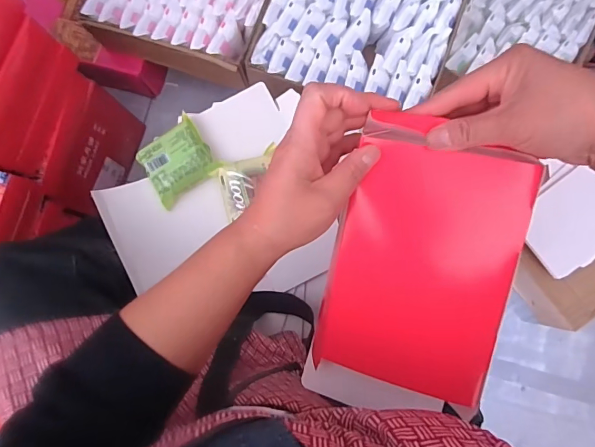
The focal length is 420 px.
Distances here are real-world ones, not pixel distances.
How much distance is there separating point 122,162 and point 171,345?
0.643 meters

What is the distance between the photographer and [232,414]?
0.780ft

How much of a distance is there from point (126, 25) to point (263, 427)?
73.3cm

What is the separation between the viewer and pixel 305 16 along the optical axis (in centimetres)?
70.1

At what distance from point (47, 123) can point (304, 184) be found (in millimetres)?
525

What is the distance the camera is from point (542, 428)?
821 millimetres

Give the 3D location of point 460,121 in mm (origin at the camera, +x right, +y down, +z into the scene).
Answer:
(110, -69, 280)

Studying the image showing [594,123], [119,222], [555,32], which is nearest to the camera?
[594,123]

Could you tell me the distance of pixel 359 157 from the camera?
0.290 m

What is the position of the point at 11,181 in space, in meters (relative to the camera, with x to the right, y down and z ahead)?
(-0.371, -0.054, 0.540)

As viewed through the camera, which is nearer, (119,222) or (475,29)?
(119,222)

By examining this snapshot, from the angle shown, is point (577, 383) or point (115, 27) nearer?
point (115, 27)

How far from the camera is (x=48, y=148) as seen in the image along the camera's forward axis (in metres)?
0.628

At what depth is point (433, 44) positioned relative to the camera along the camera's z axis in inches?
26.83

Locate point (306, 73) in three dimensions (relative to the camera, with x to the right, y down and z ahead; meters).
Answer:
(0.014, -0.246, 0.684)

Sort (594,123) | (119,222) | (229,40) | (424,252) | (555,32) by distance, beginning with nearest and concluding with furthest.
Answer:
(594,123), (424,252), (119,222), (229,40), (555,32)

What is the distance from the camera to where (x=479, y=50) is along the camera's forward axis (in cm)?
76.6

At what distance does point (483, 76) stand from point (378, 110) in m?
0.071

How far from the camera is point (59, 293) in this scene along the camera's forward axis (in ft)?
1.449

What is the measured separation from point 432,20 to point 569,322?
55.9cm

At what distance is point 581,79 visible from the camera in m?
0.242

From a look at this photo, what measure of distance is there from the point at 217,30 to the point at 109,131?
267mm

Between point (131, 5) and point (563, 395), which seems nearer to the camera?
point (131, 5)
